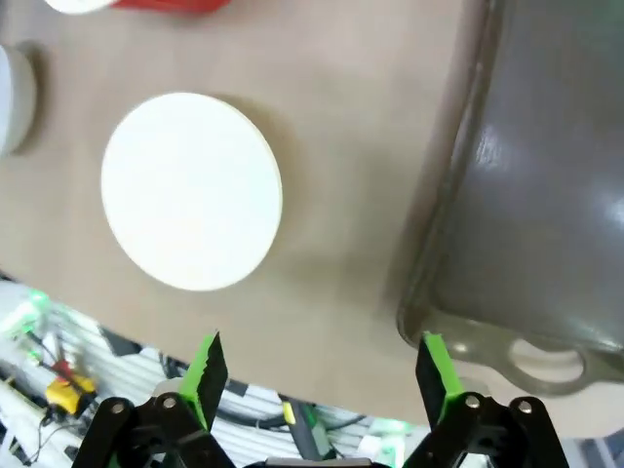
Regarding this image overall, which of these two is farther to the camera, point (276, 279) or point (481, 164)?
point (276, 279)

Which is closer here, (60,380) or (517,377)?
(517,377)

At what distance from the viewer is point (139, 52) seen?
0.657 feet

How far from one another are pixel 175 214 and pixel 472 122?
18.3cm

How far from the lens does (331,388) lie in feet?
0.911

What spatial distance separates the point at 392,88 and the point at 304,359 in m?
0.206

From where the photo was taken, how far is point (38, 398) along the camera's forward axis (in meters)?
0.614

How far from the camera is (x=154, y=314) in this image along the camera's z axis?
10.87 inches

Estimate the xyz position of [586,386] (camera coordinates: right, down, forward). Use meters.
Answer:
(0.225, 0.120, 0.215)

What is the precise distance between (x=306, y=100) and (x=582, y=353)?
0.977ft

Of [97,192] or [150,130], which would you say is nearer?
[150,130]

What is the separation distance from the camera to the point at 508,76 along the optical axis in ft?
0.578

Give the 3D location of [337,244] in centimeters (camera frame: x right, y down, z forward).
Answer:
(1.4, 0.1, 23.2)

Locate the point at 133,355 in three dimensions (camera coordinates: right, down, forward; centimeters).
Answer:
(-30.3, 18.6, 50.9)

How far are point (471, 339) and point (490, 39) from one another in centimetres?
20.0

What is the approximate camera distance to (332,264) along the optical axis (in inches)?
9.33

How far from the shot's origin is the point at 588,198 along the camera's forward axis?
0.192 meters

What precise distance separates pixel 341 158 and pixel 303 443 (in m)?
0.412

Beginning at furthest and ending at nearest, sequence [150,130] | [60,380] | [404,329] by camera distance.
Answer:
[60,380]
[404,329]
[150,130]

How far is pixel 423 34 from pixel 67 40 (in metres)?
0.267

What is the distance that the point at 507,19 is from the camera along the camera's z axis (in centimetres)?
16.3

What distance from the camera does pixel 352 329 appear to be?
0.832 feet

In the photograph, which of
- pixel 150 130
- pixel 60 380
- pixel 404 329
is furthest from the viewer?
pixel 60 380
